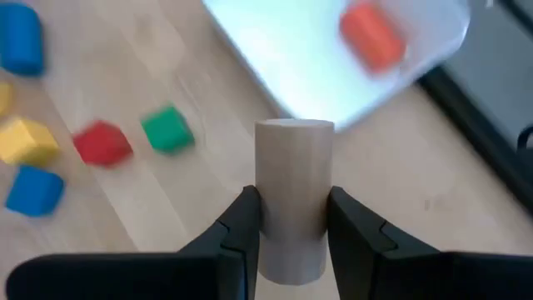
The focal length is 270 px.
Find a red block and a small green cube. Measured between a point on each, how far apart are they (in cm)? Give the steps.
Red block: at (101, 142), depth: about 22.6 cm
Small green cube: at (165, 127), depth: about 22.7 cm
Difference across the image: about 5.5 cm
Depth difference = 22.7 - 22.6 = 0.1 cm
Total distance = sqrt(difference across the image^2 + depth difference^2) = sqrt(5.5^2 + 0.1^2) = 5.5 cm
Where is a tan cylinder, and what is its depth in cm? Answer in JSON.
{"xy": [293, 141], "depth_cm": 8.9}
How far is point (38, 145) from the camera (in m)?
0.23
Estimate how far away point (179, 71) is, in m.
0.27
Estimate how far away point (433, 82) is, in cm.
24.2
